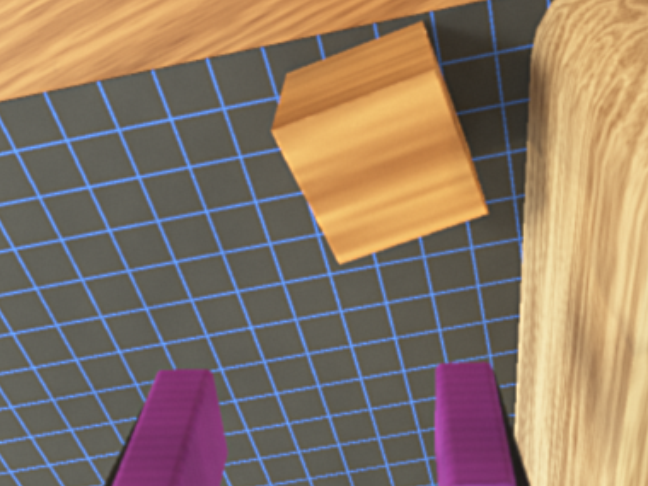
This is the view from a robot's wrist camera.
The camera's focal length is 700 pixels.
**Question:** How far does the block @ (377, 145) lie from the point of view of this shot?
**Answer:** 151mm

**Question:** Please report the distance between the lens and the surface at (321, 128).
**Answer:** 149mm

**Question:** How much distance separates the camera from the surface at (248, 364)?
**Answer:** 236mm

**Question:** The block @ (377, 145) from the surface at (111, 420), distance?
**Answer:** 154mm

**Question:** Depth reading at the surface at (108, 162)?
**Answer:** 198mm

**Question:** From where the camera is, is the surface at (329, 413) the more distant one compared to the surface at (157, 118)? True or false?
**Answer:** true

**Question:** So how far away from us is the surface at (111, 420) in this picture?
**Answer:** 252mm

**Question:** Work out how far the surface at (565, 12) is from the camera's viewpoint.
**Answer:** 158mm

